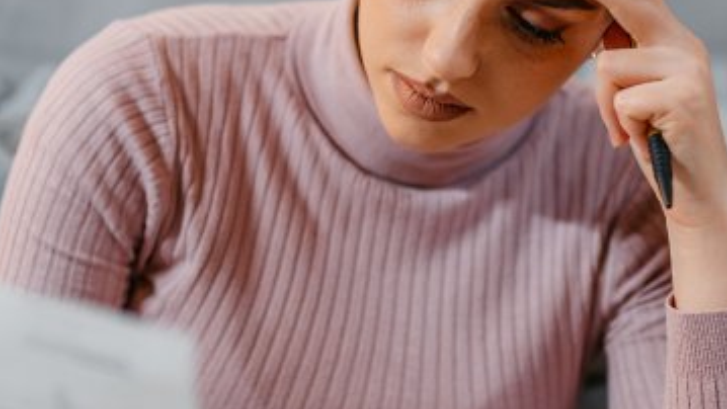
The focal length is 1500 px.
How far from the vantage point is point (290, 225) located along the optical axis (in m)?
0.94

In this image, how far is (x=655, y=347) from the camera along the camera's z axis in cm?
95

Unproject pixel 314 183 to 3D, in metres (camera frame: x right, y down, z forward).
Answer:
(-0.03, -0.01, 0.95)

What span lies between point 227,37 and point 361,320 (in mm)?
196

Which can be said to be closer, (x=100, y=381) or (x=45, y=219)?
(x=100, y=381)

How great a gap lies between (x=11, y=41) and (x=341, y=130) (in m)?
0.92

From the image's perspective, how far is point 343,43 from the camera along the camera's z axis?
0.93 meters

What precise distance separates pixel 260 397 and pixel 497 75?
0.80ft

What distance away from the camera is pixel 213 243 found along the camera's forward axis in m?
0.91

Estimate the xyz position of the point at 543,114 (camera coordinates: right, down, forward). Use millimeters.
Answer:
(121, -61, 1005)

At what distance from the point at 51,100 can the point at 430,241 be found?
25 centimetres

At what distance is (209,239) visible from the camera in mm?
909

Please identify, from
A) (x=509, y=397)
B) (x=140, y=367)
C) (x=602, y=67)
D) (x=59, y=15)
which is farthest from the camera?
(x=59, y=15)

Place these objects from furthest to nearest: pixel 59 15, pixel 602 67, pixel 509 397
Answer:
pixel 59 15
pixel 509 397
pixel 602 67

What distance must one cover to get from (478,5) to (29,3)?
1080 millimetres

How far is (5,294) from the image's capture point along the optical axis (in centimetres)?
52

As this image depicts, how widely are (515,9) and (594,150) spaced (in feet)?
0.73

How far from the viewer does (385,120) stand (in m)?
0.89

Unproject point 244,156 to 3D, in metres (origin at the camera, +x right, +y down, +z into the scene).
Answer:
(-0.07, -0.03, 0.93)

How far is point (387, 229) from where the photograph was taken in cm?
96

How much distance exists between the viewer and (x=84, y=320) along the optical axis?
51 cm

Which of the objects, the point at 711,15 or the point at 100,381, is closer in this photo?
the point at 100,381

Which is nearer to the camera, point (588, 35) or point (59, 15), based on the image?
point (588, 35)
